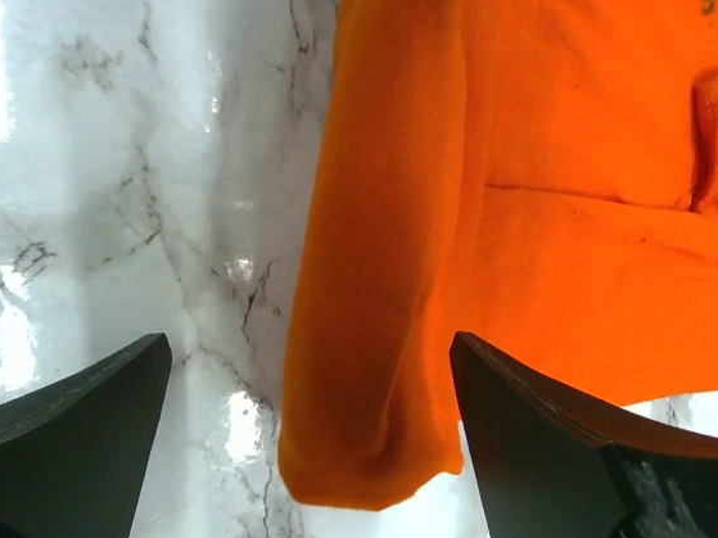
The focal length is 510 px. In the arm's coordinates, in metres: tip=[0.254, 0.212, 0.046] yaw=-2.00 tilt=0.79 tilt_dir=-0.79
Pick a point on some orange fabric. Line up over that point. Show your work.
Orange fabric: at (525, 179)
Spot straight below the gripper: (308, 345)
Error right in the picture ~ 0.095 m
Error up in the picture ~ 0.050 m
Picture right, in the arm's axes = (cos(yaw), sin(yaw)) = (cos(-2.00), sin(-2.00)) = (-0.416, -0.909)
Picture up, in the arm's axes = (-sin(yaw), cos(yaw)) = (0.909, -0.416)
Move = error right * picture right + error up * picture up = 0.095 * (-0.416, -0.909) + 0.050 * (0.909, -0.416) = (0.006, -0.107) m
New position = tip + move = (0.254, 0.212) + (0.006, -0.107) = (0.260, 0.105) m
Distance to move = sqrt(0.006**2 + (-0.107)**2) = 0.107 m
Lined up before the move (within 0.02 m)? 0.107 >= 0.02, so no
